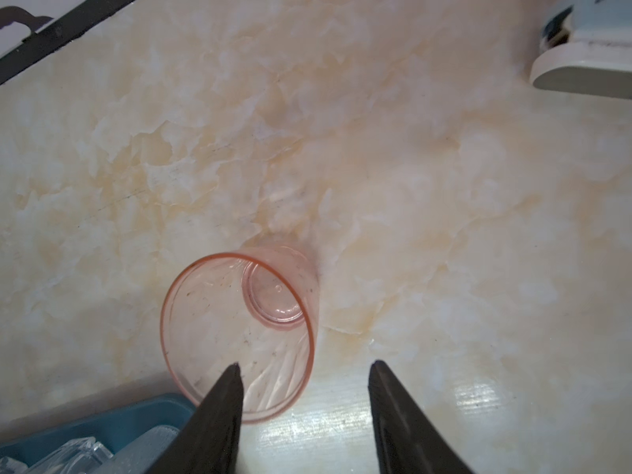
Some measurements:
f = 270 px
The surface at (517, 333) is it farther from camera than the surface at (235, 392)? -> yes
The surface at (441, 77) and the surface at (137, 47): which of them is farther from the lens? -> the surface at (137, 47)
I want to know how far the surface at (102, 81) is from the camera. (in cm) -> 20.0 cm
Say whether the surface at (113, 47) is located less than 30 cm from the camera that shot this. -> yes
dist the surface at (441, 77) to the surface at (113, 47)? (in cm) -> 24.2 cm
